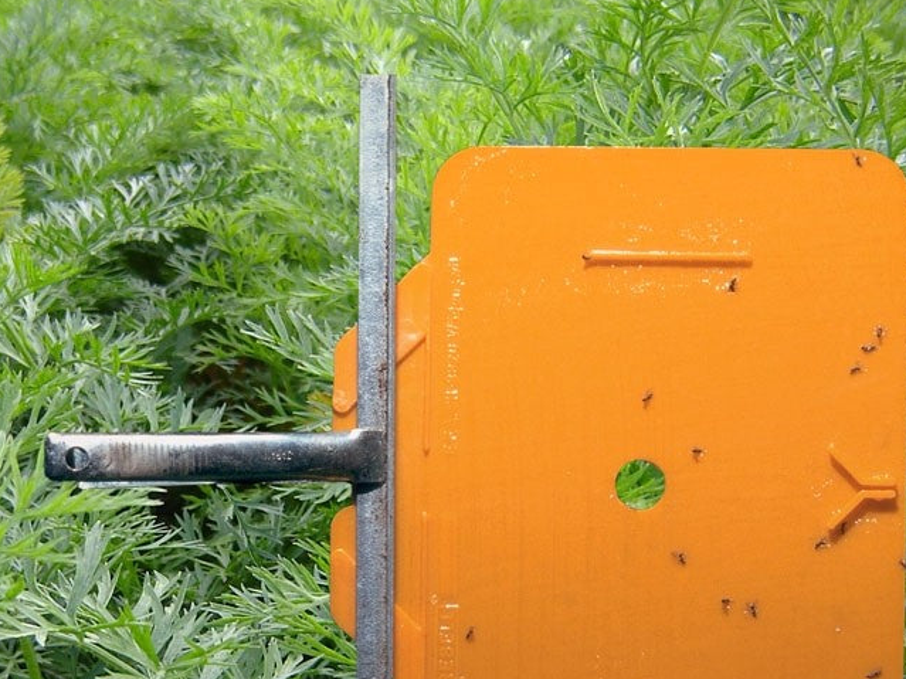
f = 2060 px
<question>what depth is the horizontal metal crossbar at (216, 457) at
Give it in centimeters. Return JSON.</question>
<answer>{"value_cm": 59}</answer>
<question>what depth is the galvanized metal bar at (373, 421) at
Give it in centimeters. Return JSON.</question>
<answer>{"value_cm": 61}</answer>
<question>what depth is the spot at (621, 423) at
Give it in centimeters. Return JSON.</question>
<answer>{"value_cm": 61}</answer>
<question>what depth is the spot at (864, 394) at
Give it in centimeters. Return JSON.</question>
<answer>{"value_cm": 61}</answer>
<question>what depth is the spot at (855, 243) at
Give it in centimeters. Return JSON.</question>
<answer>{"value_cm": 61}</answer>
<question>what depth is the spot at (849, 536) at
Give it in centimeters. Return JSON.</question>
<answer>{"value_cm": 61}</answer>
